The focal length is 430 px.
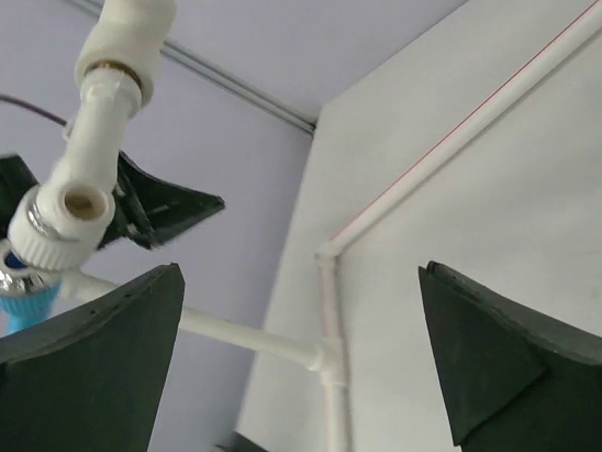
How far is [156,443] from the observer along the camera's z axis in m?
0.779

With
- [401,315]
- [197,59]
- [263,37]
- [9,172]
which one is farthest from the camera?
[197,59]

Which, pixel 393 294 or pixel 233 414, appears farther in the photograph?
pixel 233 414

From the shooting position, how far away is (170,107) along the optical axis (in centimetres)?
90.0

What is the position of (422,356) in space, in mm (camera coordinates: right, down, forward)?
(132, 142, 463)

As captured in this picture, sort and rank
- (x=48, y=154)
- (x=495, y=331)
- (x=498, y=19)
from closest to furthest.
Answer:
(x=495, y=331), (x=498, y=19), (x=48, y=154)

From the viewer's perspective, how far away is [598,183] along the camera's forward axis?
364 millimetres

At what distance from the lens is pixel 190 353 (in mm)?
839

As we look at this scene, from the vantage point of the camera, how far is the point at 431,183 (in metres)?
0.556

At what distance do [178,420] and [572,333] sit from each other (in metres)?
0.848

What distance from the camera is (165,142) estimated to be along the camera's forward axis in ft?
2.895

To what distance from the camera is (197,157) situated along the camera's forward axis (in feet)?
3.000

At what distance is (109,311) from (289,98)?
0.946 meters

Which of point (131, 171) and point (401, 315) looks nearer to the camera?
point (131, 171)

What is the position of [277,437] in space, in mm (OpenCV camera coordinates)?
(-36, 322, 654)

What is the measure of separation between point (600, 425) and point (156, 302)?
0.345 ft

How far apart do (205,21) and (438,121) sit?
1.672ft

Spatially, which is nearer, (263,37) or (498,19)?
(498,19)

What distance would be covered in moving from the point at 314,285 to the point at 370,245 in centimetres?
14.4

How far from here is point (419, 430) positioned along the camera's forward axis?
0.433 meters

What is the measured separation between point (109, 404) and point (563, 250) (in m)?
0.386

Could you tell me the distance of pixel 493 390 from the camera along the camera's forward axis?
93mm

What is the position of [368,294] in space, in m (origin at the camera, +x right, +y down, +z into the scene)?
(0.092, 0.093, 0.586)
